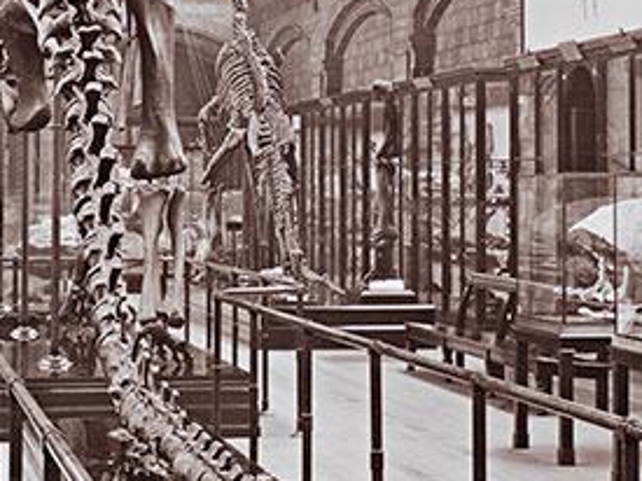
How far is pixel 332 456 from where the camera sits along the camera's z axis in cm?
799

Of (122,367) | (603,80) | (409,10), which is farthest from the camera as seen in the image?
(409,10)

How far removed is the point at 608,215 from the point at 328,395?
2.93 m

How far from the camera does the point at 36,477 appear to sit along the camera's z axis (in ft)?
22.2

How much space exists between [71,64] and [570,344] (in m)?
3.52

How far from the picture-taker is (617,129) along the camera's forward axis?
1348 centimetres

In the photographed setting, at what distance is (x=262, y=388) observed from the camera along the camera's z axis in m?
10.2

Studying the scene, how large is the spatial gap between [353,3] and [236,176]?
3.48 meters

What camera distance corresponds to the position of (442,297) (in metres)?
14.7

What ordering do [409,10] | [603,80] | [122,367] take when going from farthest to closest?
[409,10] > [603,80] > [122,367]

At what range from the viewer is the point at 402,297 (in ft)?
46.1

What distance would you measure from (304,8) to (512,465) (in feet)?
54.9

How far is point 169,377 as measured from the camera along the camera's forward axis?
321 inches

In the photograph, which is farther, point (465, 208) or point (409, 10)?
point (409, 10)

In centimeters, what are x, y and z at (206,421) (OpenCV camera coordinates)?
(-55, 88, 809)

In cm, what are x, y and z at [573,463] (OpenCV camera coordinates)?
(117, 104, 776)

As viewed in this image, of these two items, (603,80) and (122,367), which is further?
(603,80)

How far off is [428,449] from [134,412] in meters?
3.45

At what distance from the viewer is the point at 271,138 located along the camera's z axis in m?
15.8

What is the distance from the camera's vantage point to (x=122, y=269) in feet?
17.3

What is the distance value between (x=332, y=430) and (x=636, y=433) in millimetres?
5636

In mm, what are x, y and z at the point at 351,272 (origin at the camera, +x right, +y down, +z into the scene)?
(326, 341, 18024)
